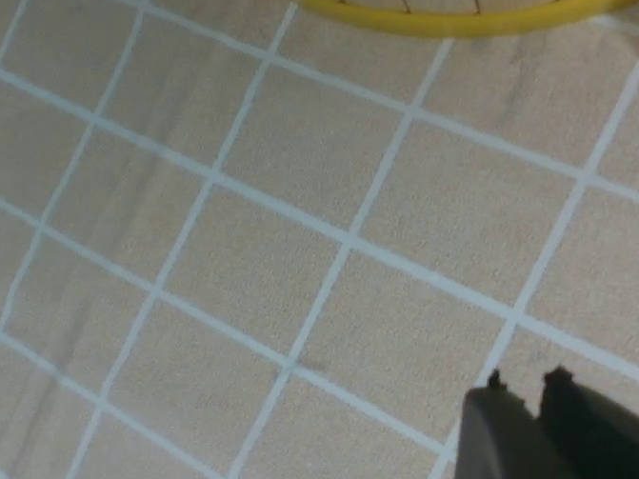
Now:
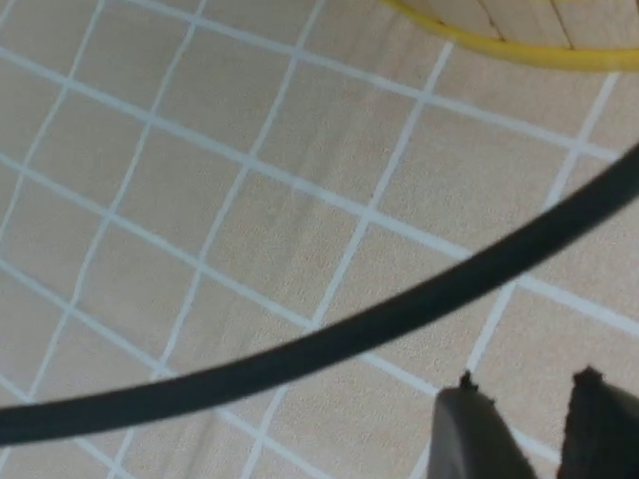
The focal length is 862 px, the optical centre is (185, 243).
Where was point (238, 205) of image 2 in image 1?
[81, 163]
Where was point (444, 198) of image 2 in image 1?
[285, 160]
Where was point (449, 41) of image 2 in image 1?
[293, 2]
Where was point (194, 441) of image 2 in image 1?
[32, 409]
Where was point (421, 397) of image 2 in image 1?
[259, 359]
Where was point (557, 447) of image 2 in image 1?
[385, 407]
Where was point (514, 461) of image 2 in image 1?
on the gripper
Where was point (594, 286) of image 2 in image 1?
[424, 249]
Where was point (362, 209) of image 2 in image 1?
[206, 171]
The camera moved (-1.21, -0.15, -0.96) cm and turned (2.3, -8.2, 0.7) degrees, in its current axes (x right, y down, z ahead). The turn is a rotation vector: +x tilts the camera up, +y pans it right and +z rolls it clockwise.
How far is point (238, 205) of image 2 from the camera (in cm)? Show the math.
Match in image 1: (81, 163)
Lens distortion: small
Corrected for the turn = (81, 163) rotated by (-2.3, 8.2, -0.7) degrees = (204, 199)
Parallax in x = 204 - 238 = -34 px
Pixels from centre = 204 - 185 = 19 px
Depth = (focal length * move right - pixels from centre * move ahead) / parallax = (862 * (-1.21) - 19 * (-0.96)) / (-34) = (-1043.02 - (-18.24)) / (-34) = -1024.78 / (-34) = 30.1 cm
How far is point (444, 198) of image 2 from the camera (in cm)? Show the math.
Match in image 1: (285, 160)
Lens distortion: small
Corrected for the turn = (285, 160) rotated by (-2.3, 8.2, -0.7) degrees = (412, 191)
Parallax in x = 412 - 444 = -32 px
Pixels from centre = 412 - 185 = 227 px
Depth = (focal length * move right - pixels from centre * move ahead) / parallax = (862 * (-1.21) - 227 * (-0.96)) / (-32) = (-1043.02 - (-217.92)) / (-32) = -825.1 / (-32) = 25.8 cm
